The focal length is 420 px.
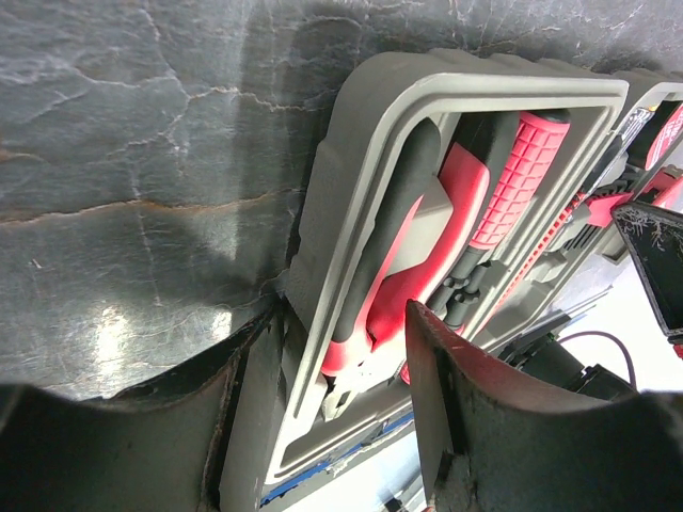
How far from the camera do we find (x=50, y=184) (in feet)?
0.252

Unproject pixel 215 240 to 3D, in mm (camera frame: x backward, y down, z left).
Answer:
(-110, -4, 35)

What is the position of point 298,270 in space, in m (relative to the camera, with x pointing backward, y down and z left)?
(-0.127, 0.004, 0.015)

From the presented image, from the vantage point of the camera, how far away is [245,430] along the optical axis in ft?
0.306

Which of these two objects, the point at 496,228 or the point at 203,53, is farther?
the point at 496,228

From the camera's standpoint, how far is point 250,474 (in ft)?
0.320

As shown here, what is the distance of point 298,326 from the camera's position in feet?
0.446

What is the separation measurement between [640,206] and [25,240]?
0.300 metres

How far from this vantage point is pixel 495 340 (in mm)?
320

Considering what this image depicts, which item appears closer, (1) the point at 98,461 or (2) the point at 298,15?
(1) the point at 98,461

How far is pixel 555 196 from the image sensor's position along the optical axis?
0.576 ft

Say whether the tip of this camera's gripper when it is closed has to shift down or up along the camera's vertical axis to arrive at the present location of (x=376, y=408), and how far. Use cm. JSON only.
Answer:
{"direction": "down", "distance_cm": 6.7}

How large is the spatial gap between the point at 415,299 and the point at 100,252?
0.100m

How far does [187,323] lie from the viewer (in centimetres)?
12.6

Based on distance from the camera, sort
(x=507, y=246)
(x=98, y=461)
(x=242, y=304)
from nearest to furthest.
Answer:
(x=98, y=461) → (x=242, y=304) → (x=507, y=246)

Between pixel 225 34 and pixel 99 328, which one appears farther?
pixel 99 328

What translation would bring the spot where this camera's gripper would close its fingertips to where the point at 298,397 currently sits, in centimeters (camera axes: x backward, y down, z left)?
(-0.3, 3.2, 1.6)

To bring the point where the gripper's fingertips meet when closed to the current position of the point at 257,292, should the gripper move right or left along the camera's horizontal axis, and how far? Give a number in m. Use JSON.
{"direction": "left", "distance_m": 0.027}

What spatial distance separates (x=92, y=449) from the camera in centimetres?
4.3

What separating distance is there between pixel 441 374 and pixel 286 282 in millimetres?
65

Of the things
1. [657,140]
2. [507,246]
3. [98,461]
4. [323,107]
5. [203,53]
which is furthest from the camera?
[657,140]

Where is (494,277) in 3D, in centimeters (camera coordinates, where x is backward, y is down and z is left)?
(-20.1, 1.0, -7.1)

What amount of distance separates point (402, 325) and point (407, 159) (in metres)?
0.079

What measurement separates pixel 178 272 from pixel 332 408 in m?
0.111

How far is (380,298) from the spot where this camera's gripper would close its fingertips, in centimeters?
1.6

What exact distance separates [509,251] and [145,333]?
15.5 cm

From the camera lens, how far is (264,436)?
113mm
